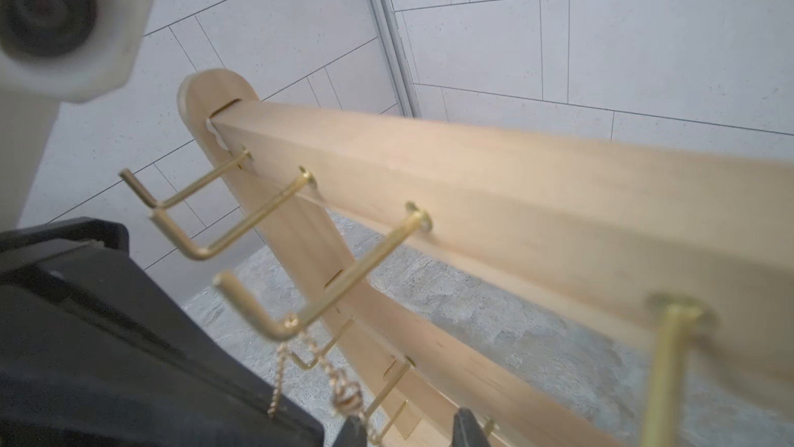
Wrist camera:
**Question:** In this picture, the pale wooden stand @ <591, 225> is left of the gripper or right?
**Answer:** Right.

